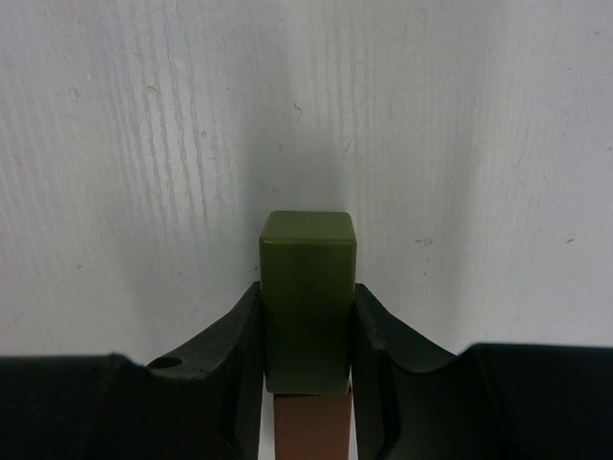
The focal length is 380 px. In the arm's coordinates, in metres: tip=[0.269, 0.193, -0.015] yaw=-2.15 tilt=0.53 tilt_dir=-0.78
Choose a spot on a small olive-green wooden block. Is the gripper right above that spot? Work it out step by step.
Small olive-green wooden block: at (307, 248)
Going straight down, the gripper lands at: (310, 281)
Offset right in the picture ≈ -0.003 m
Offset up in the picture ≈ 0.025 m
Picture right, in the arm's axes = (cos(yaw), sin(yaw)) = (cos(-2.15), sin(-2.15)) = (-0.547, -0.837)
Picture up, in the arm's axes = (-sin(yaw), cos(yaw)) = (0.837, -0.547)
Move = offset right × picture right + offset up × picture up = -0.003 × (-0.547, -0.837) + 0.025 × (0.837, -0.547) = (0.023, -0.011) m
Target = tip + move = (0.269, 0.193) + (0.023, -0.011) = (0.292, 0.182) m
Length of the move = √(0.023² + (-0.011)²) = 0.025 m
Lined up (within 0.02 m)? 0.025 ≥ 0.02, so no
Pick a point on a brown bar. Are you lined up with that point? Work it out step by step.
Brown bar: at (311, 424)
Going straight down, the gripper lands at: (310, 281)
Offset right in the picture ≈ -0.002 m
Offset up in the picture ≈ -0.047 m
Picture right, in the arm's axes = (cos(yaw), sin(yaw)) = (cos(-2.15), sin(-2.15)) = (-0.547, -0.837)
Picture up, in the arm's axes = (-sin(yaw), cos(yaw)) = (0.837, -0.547)
Move = offset right × picture right + offset up × picture up = -0.002 × (-0.547, -0.837) + (-0.047) × (0.837, -0.547) = (-0.038, 0.027) m
Target = tip + move = (0.269, 0.193) + (-0.038, 0.027) = (0.231, 0.220) m
Length of the move = √((-0.038)² + 0.027²) = 0.047 m
Lined up (within 0.02 m)? 0.047 ≥ 0.02, so no
